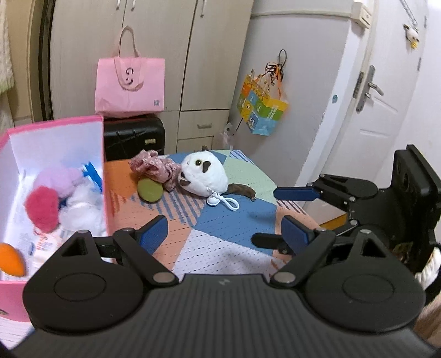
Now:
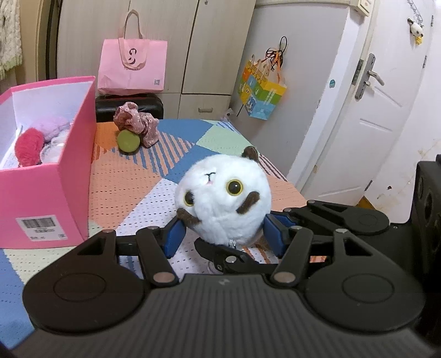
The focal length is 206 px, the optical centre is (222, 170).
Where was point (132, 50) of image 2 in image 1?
[129, 70]
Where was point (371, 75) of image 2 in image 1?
[371, 87]
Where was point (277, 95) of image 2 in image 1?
[279, 111]
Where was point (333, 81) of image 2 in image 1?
[335, 96]
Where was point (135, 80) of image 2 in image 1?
[134, 101]
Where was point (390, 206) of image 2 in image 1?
hidden
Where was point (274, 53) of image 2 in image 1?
[274, 67]
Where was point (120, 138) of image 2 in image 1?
[142, 187]
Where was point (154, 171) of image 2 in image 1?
[182, 221]
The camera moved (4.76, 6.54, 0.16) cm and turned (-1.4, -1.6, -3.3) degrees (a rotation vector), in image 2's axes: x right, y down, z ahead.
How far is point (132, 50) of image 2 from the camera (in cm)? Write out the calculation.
In image 1: (129, 70)
Lens distortion: too large to triangulate
Estimated depth ≈ 75.3 cm
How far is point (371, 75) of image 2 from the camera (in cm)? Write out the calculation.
In image 1: (371, 87)
Lens distortion: too large to triangulate
Estimated depth ≈ 62.5 cm
